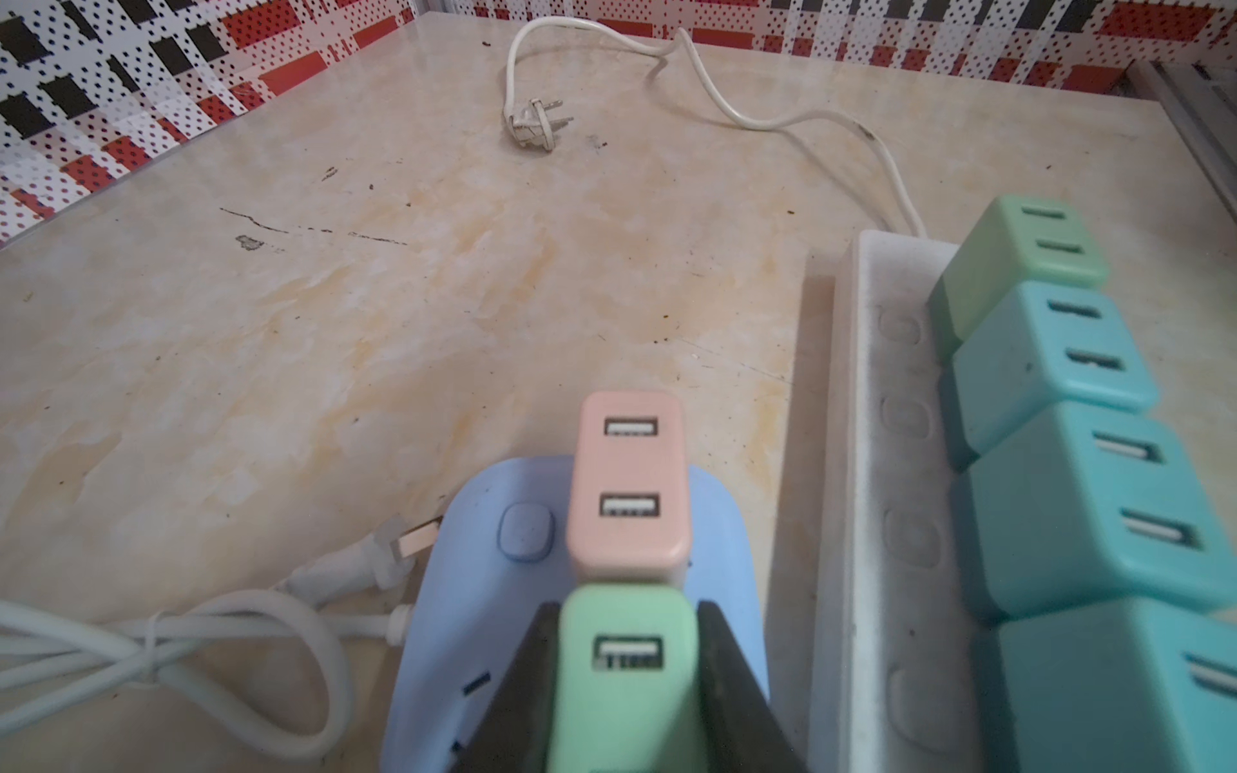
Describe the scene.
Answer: Dark gripper fingers hold a green block with a USB port, just in front of a pink one on a rounded blue base. To the right, a long white strip carries a row of green and teal blocks with slots. White cables lie on the beige surface, one ending in a plug with metal prongs.
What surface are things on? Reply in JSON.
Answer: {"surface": "beige, marble-patterned tabletop"}
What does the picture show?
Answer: A gripper holds a green USB block over a blue base, beside a white strip lined with green and teal blocks on a marbled surface.
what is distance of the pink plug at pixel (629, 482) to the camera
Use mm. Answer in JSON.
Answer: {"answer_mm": 92}
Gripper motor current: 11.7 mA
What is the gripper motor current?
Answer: The gripper motor current is 11.7 mA.
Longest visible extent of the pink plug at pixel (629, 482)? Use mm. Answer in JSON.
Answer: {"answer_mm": 39}
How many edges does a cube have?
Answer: A cube has 12 edges.
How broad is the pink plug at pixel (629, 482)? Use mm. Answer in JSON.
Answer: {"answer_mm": 25}
